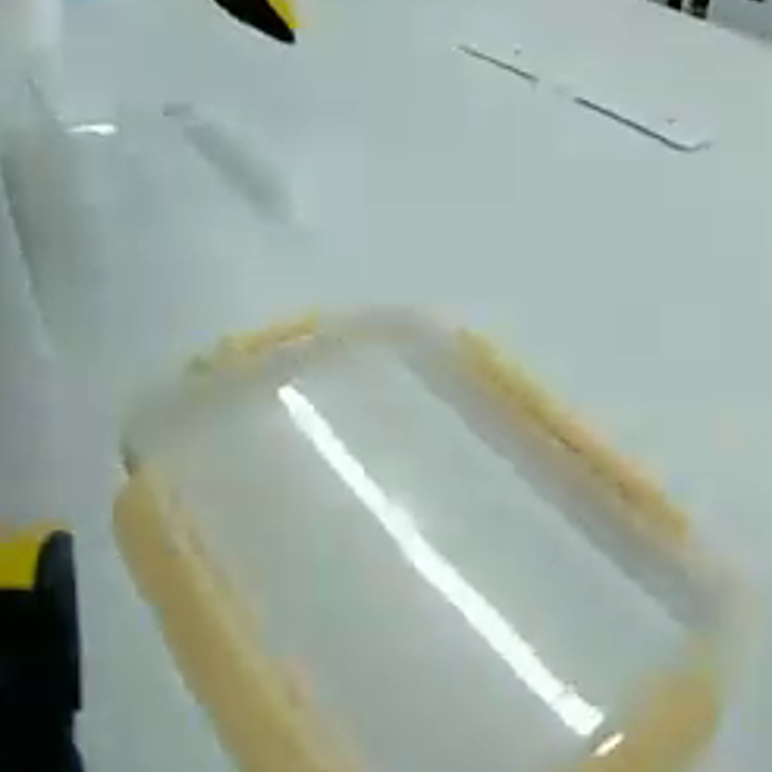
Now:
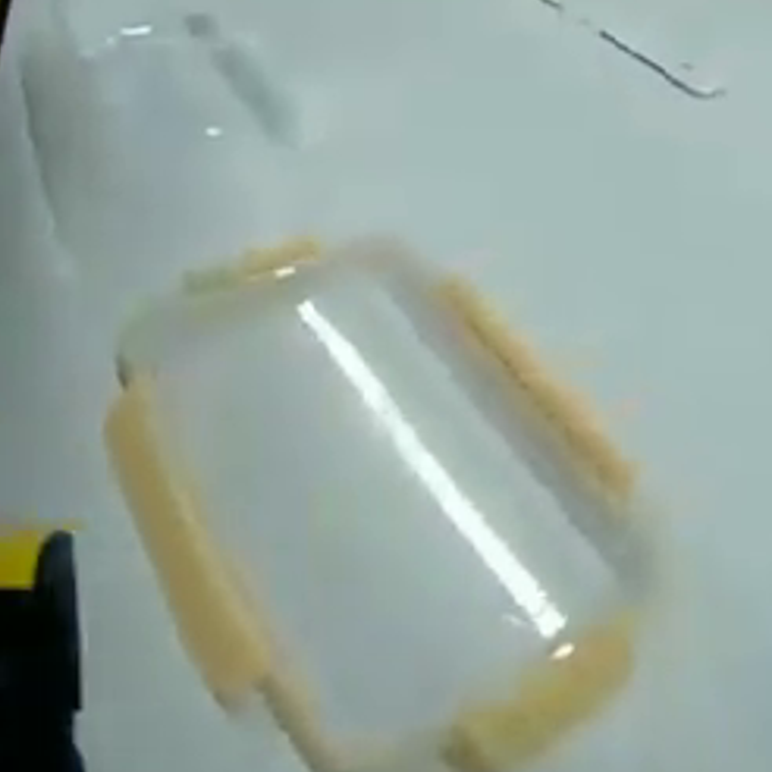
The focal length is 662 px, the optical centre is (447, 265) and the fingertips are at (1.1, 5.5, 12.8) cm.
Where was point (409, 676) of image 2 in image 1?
[479, 759]
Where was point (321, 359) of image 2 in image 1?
[343, 433]
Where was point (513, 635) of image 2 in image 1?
[586, 703]
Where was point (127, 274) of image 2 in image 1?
[124, 359]
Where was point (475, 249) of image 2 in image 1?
[489, 312]
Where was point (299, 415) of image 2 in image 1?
[326, 493]
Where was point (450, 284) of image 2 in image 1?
[472, 349]
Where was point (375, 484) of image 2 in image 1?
[415, 558]
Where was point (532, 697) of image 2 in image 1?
[619, 766]
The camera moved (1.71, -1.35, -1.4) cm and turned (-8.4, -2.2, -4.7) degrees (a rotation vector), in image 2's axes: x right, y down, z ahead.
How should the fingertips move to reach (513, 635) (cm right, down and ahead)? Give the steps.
Same point in image 1: (586, 703)
Lens distortion: too large to triangulate
Depth by eye ≈ 19.4 cm
Right of the camera ≈ 2.2 cm
Down from the camera ≈ 12.2 cm
Offset = (right, down, depth) - fingertips = (2.2, 12.2, 19.4) - (1.1, 5.5, 12.8) = (1.1, 6.7, 6.6) cm
Between the fingers? no
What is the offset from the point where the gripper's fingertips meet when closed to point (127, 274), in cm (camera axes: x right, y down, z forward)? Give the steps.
Same point in image 1: (124, 359)
Lens distortion: too large to triangulate
Depth by eye ≈ 28.3 cm
Right of the camera ≈ -14.9 cm
Down from the camera ≈ 0.4 cm
Offset = (right, down, depth) - fingertips = (-14.9, 0.4, 28.3) - (1.1, 5.5, 12.8) = (-16.0, -5.1, 15.5) cm
Between the fingers? no
